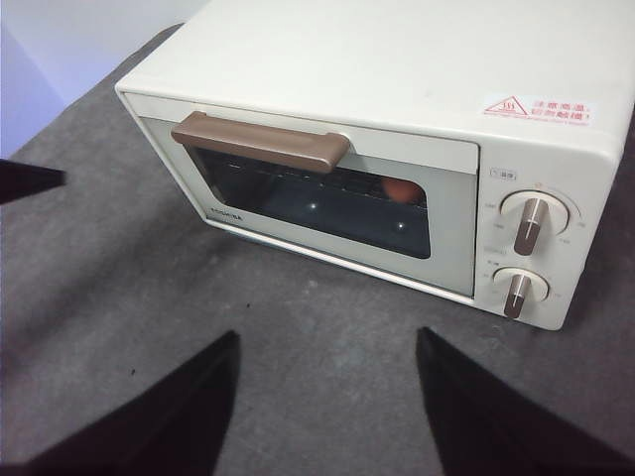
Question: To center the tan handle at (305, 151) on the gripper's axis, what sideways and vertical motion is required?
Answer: 0.5 in left, 0.9 in up

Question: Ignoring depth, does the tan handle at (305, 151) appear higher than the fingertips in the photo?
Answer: Yes

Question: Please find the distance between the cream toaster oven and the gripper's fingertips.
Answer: Approx. 6.5 in

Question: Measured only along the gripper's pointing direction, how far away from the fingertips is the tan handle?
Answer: Approx. 6.8 in

